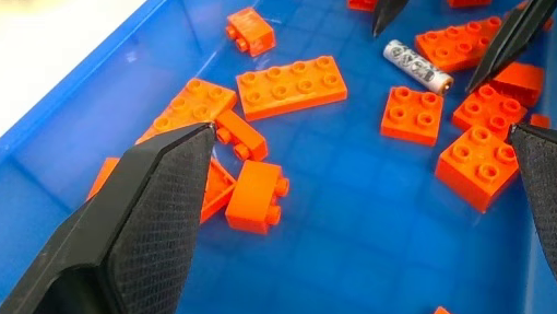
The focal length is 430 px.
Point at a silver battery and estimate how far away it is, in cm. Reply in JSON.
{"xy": [395, 51], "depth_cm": 26.3}
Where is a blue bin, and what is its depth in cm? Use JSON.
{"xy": [374, 247], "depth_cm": 19.8}
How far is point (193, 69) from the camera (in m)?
0.265
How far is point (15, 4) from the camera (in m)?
0.343
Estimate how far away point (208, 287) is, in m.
0.188
